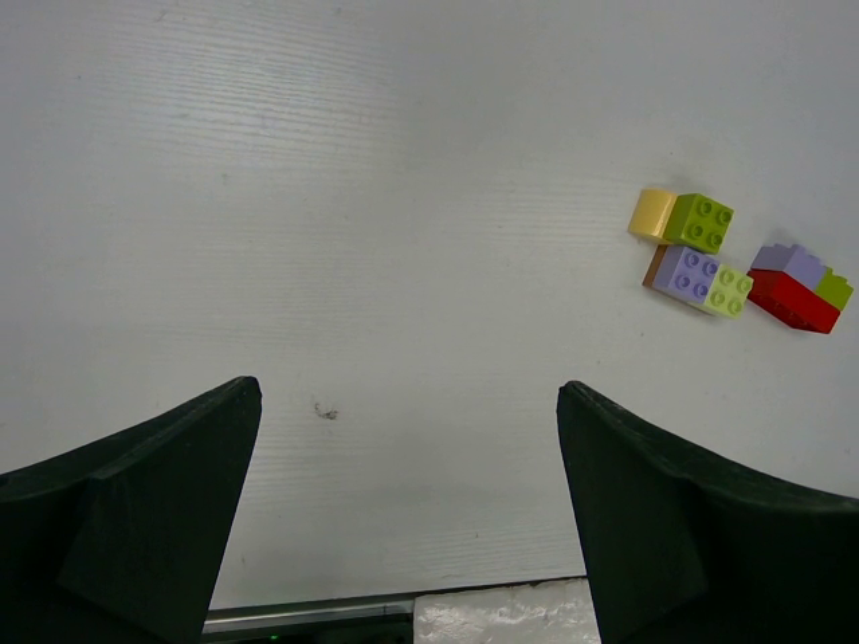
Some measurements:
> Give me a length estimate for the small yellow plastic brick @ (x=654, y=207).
~35 mm.
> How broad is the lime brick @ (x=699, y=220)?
~37 mm.
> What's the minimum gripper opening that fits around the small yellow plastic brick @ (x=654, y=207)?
~22 mm.
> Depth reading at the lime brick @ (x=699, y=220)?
~340 mm.
